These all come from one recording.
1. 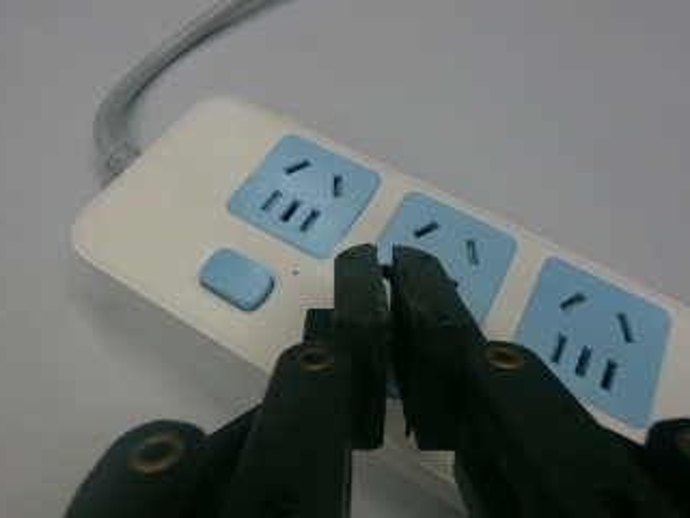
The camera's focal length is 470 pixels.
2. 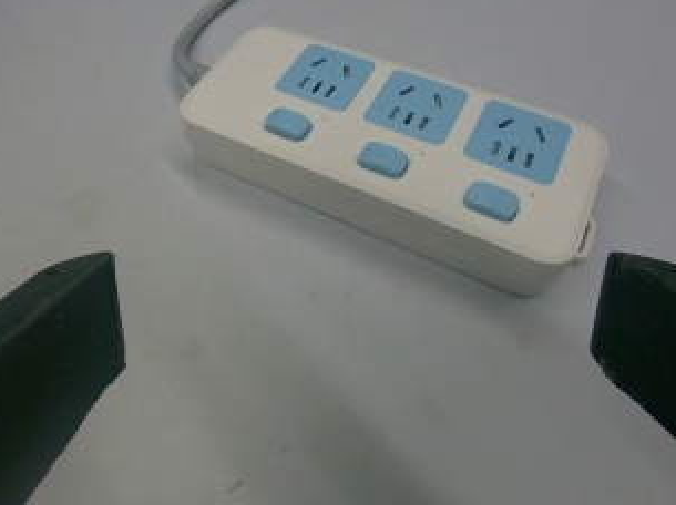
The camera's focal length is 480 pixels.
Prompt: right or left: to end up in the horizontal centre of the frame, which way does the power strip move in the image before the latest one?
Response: Right.

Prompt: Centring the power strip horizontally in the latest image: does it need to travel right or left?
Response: Left.

